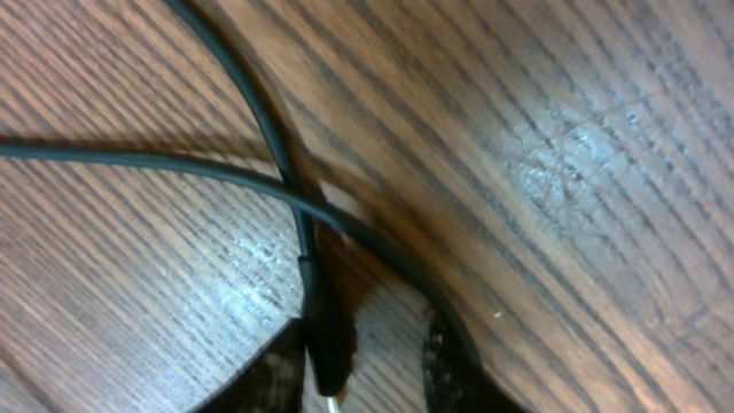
Is the camera closer to the spot at pixel x=169, y=345 than to the spot at pixel x=298, y=384? Reply YES or NO.
NO.

Find the depth of the spot at pixel x=325, y=150. (in meters)
0.086

Say how far the spot at pixel x=169, y=345 is from the spot at pixel x=677, y=172. (in meters)
0.135

If I'm looking through this camera, how far away is the spot at pixel x=231, y=131? (in meters)
0.087

I'm checking: the spot at pixel x=525, y=339 further than 0.2 m from the camera? Reply YES or NO.
NO.

0.2 m — is the spot at pixel x=169, y=171 closer than that to the camera? Reply YES or NO.
YES.

Please report the distance between the lens and the spot at pixel x=677, y=172. (in meters)
0.079

